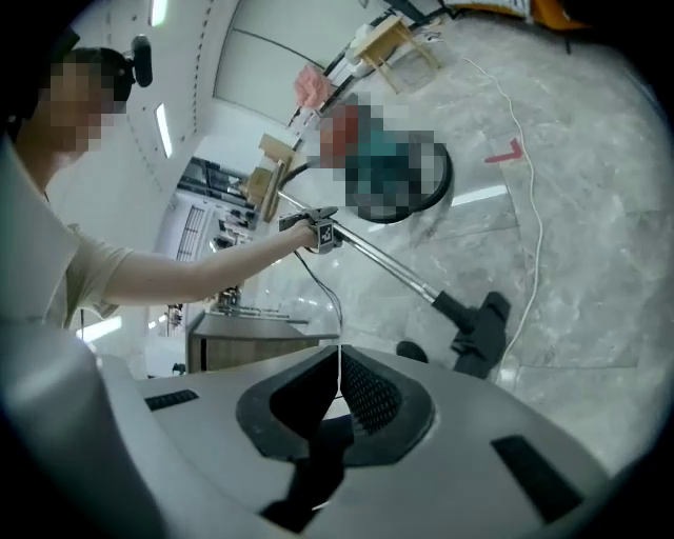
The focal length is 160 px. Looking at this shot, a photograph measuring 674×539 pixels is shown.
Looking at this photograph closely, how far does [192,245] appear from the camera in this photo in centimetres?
630.5

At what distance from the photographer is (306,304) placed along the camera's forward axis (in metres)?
1.30

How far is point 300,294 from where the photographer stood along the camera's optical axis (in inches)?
56.84

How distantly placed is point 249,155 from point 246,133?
2.784 feet

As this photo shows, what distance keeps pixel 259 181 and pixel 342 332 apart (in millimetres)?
5182

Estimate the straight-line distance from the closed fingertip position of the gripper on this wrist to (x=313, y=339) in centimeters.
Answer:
77.4

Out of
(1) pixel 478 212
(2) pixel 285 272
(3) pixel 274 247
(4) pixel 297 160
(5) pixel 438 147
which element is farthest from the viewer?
(4) pixel 297 160

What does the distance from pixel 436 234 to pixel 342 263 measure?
0.58m

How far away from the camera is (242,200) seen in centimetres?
682.2

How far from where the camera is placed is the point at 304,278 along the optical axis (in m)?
1.43

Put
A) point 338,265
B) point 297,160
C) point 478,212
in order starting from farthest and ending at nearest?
point 297,160
point 338,265
point 478,212

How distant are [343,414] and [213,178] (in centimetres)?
836.6

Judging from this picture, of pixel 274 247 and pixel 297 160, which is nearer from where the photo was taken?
pixel 274 247

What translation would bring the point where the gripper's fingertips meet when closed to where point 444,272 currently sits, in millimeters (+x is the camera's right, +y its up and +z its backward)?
(384, 46, -396)

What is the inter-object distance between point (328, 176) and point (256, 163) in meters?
4.53

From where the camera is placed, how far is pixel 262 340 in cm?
64.9

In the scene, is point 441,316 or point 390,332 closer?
point 441,316

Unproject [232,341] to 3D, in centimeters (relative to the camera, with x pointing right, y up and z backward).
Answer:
(-44.8, -30.3, -57.0)

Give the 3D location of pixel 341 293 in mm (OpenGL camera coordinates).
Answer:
(22, -139, -954)

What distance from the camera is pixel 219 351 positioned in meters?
0.53

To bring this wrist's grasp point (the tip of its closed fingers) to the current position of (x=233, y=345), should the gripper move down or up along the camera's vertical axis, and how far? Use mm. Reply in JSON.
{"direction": "down", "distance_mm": 268}

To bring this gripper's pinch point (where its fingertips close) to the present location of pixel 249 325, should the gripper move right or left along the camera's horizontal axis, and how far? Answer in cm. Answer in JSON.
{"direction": "left", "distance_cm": 50.9}

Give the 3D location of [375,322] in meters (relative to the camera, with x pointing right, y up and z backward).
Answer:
(0.173, -0.243, -0.709)

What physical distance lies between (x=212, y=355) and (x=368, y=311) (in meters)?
0.73

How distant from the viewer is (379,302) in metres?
0.72

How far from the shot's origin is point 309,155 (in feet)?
7.96

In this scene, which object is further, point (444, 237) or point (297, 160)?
point (297, 160)
